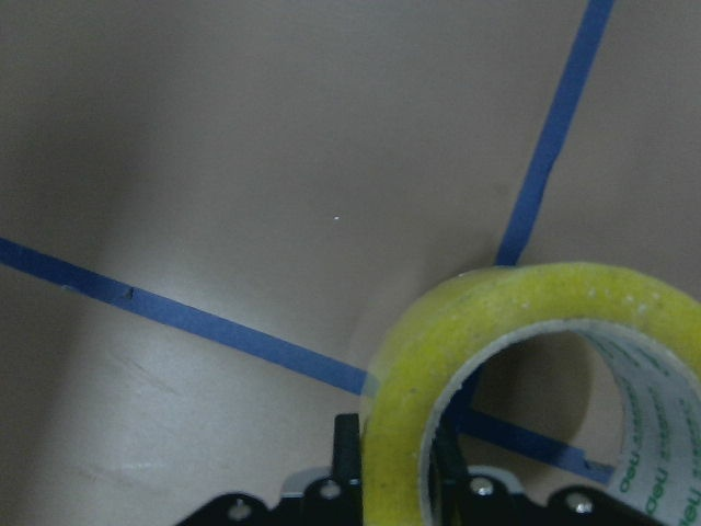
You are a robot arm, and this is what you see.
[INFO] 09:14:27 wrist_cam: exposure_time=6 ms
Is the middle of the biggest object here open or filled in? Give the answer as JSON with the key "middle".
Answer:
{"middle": "open"}
Compute the depth of the surface at x=572, y=71 in camera coordinates. Roughly is fine. Answer in a sentence.
Answer:
The depth at the surface at x=572, y=71 is 8 inches.
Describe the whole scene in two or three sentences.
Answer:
A thick yellow roll of tape with a pale printed core is at the lower right, next to the black fingers of a gripper. Beneath it is a dull greyish-brown surface with blue strips running across it. The lighting is dim, and most of the surface is bare.
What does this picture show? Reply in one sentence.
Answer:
It shows a yellow roll of tape at a black gripper, above a plain surface marked with blue lines.
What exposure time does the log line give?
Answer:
The exposure time is 6 ms.
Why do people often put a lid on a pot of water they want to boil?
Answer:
A lid traps heat, so the water boils sooner.
